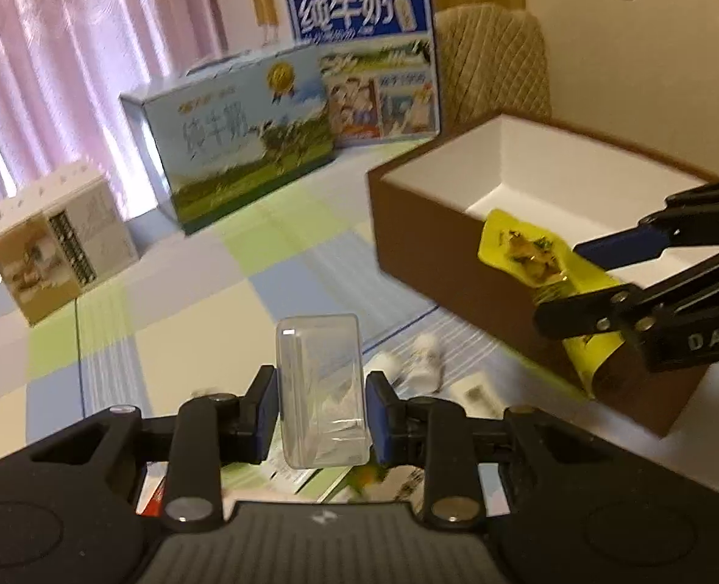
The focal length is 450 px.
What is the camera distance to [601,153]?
453 millimetres

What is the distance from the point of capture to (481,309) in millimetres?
393

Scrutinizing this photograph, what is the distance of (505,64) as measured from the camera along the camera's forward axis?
0.89 meters

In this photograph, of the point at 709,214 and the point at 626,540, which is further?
the point at 709,214

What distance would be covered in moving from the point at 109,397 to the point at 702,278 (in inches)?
17.96

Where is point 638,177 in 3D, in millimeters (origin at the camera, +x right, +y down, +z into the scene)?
(316, -123, 429)

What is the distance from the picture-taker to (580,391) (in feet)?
1.12

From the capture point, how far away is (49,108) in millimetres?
1083

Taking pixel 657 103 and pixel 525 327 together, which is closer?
pixel 525 327

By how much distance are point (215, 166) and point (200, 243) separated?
0.10 meters

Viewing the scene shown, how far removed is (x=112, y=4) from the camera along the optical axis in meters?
1.03

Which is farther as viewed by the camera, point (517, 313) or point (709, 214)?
point (517, 313)

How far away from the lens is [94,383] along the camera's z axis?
1.308ft

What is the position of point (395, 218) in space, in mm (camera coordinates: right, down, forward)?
(34, -68, 420)

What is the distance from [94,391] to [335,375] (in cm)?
36.7

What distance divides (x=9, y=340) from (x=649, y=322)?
63.3 centimetres

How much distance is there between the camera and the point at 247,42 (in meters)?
1.15

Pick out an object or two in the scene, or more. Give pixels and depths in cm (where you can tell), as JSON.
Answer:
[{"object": "pouch", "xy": [525, 253], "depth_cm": 21.8}, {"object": "clear plastic container", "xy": [320, 369]}, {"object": "brown box", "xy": [434, 235], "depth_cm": 38.9}]
